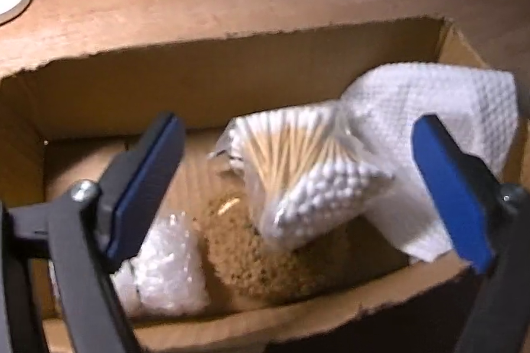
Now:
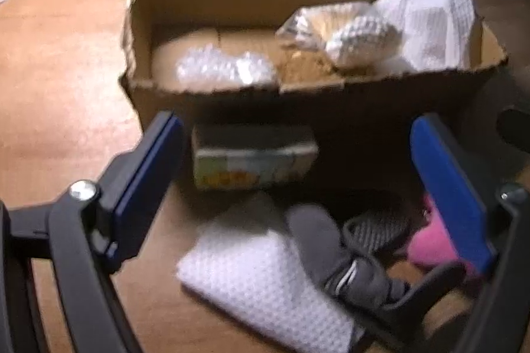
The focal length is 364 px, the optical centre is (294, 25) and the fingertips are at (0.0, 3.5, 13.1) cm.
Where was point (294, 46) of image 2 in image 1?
[232, 176]
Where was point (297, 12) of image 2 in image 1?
[232, 125]
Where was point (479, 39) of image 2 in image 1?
[519, 152]
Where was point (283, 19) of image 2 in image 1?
[220, 125]
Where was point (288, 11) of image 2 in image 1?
[223, 110]
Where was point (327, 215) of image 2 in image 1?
out of view
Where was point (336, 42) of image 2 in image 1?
[273, 228]
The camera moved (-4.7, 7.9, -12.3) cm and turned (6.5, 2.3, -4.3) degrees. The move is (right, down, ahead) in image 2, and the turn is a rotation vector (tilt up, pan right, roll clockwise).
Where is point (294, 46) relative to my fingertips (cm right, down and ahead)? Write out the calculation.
Match in image 1: (232, 176)
Lens distortion: large, but it has little effect on this depth
Corrected for the turn = (232, 176) rotated by (-6.5, -2.3, 4.3) degrees = (199, 222)
Disparity in y = 222 − 46 = 176 px
Pixels from centre = 222 − 25 = 197 px
Depth = (focal length × move down − pixels from centre × move ahead) / disparity = (364 × 7.9 − 197 × (-12.3)) / 176 = (2875.6 − (-2423.1)) / 176 = 5298.7 / 176 = 30.1 cm
Right of the camera = (x − centre x) × depth / focal length = (294 − 294) × 30.1 / 364 = 0.0 cm
Down from the camera = (y − centre y) × depth / focal length = (46 − 25) × 30.1 / 364 = 1.7 cm
Offset = (right, down, depth) − fingertips = (0.0, 1.7, 30.1) − (0.0, 3.5, 13.1) = (0.0, -1.8, 17.0) cm
Between the fingers? no
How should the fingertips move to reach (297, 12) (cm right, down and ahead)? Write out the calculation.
Match in image 1: (232, 125)
Lens distortion: small
Corrected for the turn = (232, 125) rotated by (-6.5, -2.3, 4.3) degrees = (205, 166)
Disparity in y = 166 − 12 = 154 px
Pixels from centre = 166 − 25 = 141 px
Depth = (focal length × move down − pixels from centre × move ahead) / disparity = (364 × 7.9 − 141 × (-12.3)) / 154 = (2875.6 − (-1734.3)) / 154 = 4609.9 / 154 = 29.9 cm
Right of the camera = (x − centre x) × depth / focal length = (297 − 294) × 29.9 / 364 = 0.2 cm
Down from the camera = (y − centre y) × depth / focal length = (12 − 25) × 29.9 / 364 = -1.1 cm
Offset = (right, down, depth) − fingertips = (0.2, -1.1, 29.9) − (0.0, 3.5, 13.1) = (0.2, -4.6, 16.8) cm
Between the fingers? no
